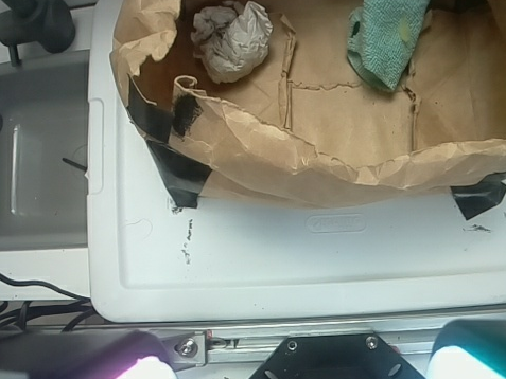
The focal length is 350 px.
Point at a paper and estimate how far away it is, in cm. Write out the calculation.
Pixel: (232, 39)
Endpoints: (222, 5), (244, 76)
Size in pixels = sqrt((244 - 222)^2 + (76 - 5)^2) = 74 px
True size ≈ 5.2 cm
Depth = focal length * true size / size in pixels = 350 * 5.2 / 74 = 24.6 cm
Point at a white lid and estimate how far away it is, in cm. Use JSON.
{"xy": [336, 257], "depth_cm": 27.5}
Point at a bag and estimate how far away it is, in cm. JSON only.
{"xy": [388, 166], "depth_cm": 15.2}
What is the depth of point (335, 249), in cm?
27.5
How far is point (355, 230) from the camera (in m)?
0.276
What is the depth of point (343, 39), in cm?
28.7
